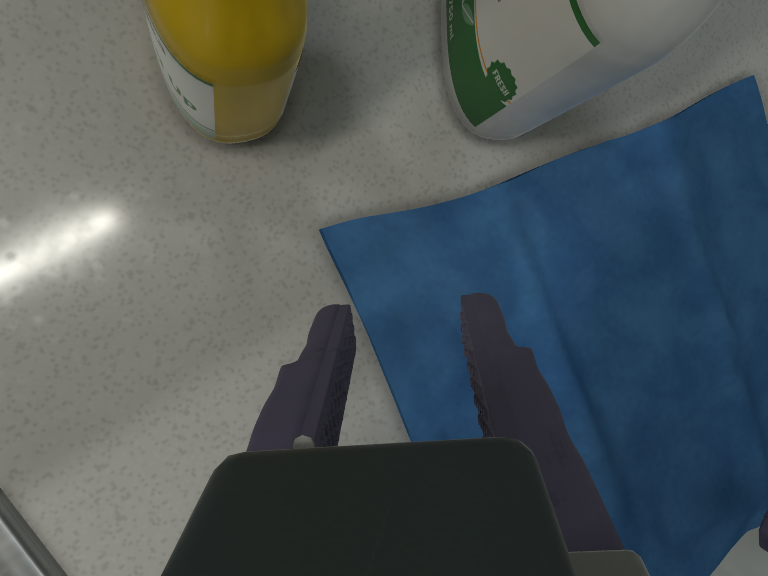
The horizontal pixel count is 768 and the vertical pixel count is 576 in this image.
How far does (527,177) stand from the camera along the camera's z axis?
0.881 ft

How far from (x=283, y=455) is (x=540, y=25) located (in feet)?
0.61

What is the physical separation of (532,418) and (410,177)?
0.572ft

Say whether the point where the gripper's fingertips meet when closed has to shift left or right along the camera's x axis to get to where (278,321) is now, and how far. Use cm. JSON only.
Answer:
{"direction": "left", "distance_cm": 5.6}

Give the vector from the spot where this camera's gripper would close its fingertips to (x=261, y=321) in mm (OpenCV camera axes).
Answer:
(-63, 4, 63)

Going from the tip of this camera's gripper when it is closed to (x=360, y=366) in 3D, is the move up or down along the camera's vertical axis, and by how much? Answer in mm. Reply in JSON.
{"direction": "down", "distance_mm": 26}

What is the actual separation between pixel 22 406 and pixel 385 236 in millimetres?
167

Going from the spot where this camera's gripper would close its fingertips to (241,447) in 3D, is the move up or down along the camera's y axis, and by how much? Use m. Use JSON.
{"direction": "down", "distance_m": 0.060}

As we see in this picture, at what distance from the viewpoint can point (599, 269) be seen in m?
0.28

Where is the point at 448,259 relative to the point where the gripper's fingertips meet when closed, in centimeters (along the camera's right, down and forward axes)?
(2.5, -2.6, 8.8)

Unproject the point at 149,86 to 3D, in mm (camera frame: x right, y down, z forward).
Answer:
(-101, -86, 219)

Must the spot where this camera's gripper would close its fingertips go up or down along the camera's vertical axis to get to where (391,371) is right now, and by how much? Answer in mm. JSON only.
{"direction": "down", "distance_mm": 29}

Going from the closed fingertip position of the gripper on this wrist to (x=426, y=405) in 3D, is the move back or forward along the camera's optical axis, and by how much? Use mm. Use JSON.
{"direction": "forward", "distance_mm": 83}

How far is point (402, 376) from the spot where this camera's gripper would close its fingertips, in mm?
85

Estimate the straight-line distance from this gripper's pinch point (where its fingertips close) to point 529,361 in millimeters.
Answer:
55

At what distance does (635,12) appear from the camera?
15.7 cm

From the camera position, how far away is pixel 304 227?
23.8 cm

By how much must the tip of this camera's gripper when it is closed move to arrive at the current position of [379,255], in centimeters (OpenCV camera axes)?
(-1.0, -2.7, 7.6)

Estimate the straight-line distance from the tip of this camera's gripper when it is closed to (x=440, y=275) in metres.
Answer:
0.09

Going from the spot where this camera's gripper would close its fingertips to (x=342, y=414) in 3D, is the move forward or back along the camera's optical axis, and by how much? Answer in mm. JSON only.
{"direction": "back", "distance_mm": 36}
